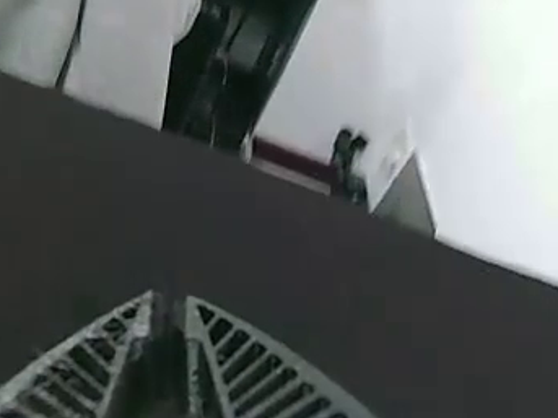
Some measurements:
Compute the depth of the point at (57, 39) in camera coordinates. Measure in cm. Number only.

62.8

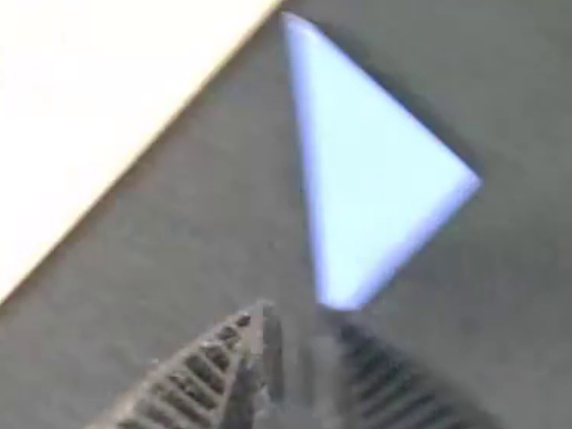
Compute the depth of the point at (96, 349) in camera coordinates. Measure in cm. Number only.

17.4

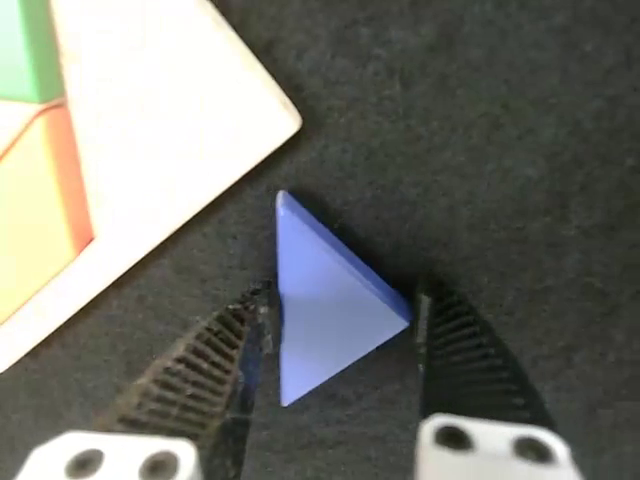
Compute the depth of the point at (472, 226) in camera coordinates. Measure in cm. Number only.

11.1

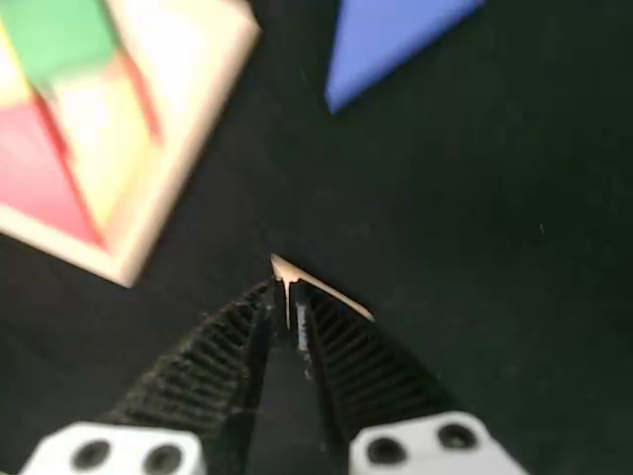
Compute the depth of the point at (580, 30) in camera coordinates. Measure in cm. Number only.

17.0

